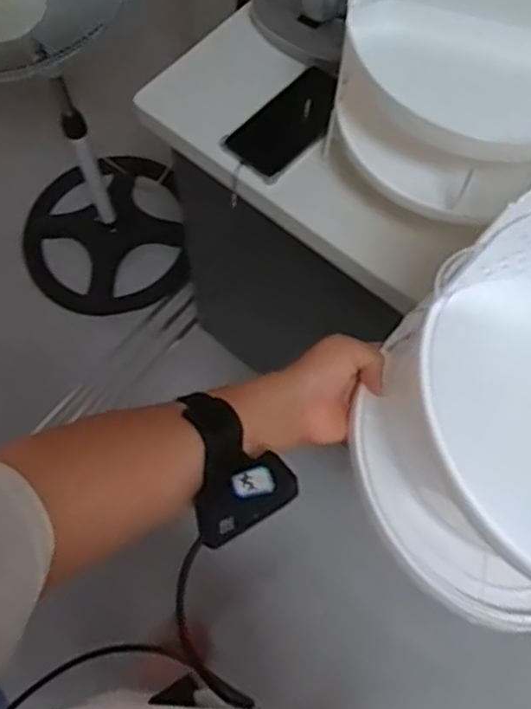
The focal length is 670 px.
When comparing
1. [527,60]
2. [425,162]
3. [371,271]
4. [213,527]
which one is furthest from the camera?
[371,271]

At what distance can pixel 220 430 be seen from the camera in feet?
1.63

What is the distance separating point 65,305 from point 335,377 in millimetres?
1110

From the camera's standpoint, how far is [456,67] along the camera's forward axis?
1.688ft

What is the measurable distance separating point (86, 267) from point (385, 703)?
3.837 ft

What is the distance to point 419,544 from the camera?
563 mm

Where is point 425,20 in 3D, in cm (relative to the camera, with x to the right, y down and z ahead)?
(13.5, -27.8, 52.2)

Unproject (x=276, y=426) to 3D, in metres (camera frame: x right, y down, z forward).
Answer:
(0.008, 0.049, 0.533)

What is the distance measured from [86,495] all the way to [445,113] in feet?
1.23

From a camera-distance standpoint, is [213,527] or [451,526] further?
[451,526]

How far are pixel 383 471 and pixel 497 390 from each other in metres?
0.13

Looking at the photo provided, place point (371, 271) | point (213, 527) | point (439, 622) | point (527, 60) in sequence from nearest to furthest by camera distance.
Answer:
point (213, 527), point (527, 60), point (371, 271), point (439, 622)

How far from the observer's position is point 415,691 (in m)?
1.68

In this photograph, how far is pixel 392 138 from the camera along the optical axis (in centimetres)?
59.8

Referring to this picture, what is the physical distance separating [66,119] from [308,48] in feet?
1.96

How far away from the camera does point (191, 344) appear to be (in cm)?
151.4

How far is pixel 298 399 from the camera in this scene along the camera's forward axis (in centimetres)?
54.4

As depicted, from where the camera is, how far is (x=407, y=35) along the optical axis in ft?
1.69

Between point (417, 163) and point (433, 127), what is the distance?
0.08 metres

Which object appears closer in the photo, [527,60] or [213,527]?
[213,527]

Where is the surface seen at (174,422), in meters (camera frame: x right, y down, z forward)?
(-0.062, 0.042, 0.480)

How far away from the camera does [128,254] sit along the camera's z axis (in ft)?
5.15
